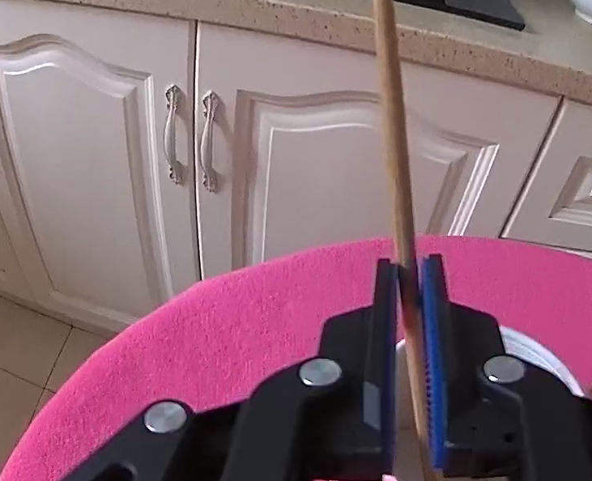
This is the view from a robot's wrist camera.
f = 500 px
Input: For my depth test, please say which of point x=53, y=380 and point x=518, y=429 is the farther object.
Output: point x=53, y=380
Input: I need to know if point x=579, y=213 is closer than 40 cm to the camera. (yes/no)
Output: no
Input: Please tell me the depth of point x=318, y=20 as seen from the camera. [centimeters]
Output: 44.6 cm
